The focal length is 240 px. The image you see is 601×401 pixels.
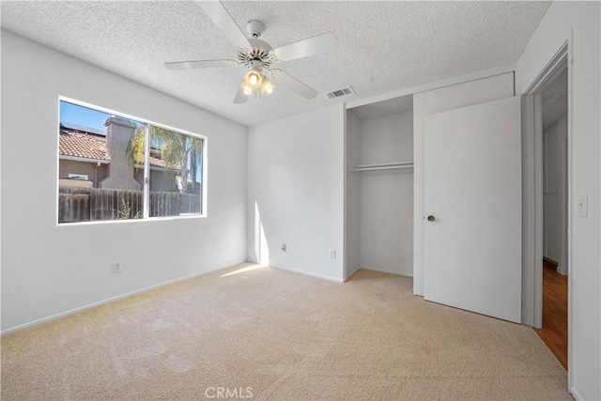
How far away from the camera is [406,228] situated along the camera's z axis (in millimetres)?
3654

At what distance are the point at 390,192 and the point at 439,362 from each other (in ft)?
8.26

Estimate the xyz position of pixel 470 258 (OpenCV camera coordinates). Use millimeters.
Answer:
(1736, 593, 2408)

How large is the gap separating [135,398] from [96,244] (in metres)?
1.79

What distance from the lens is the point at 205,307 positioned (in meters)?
2.54

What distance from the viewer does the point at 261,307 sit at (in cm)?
254

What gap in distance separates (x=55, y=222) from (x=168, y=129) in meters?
1.64

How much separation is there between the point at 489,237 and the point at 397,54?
1973 mm

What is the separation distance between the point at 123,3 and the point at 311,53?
1.37 metres

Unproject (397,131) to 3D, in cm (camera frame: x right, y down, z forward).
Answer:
(152, -109, 371)

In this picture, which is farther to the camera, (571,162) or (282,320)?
(282,320)

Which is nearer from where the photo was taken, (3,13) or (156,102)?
(3,13)

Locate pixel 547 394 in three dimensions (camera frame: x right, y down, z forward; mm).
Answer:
(1464, 1150, 1399)

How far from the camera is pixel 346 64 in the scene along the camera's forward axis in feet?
7.91

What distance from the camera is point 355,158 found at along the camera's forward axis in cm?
380

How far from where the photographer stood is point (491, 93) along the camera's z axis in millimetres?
2473

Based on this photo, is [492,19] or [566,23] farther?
[492,19]

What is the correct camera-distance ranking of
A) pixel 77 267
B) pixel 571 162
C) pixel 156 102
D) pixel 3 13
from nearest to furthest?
pixel 571 162 → pixel 3 13 → pixel 77 267 → pixel 156 102

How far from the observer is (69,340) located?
6.28 feet

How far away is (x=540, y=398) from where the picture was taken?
1375 mm

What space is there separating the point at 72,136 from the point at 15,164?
1.87 ft

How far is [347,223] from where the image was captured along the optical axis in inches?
139

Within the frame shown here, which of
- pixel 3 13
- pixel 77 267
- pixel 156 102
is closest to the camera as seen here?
pixel 3 13
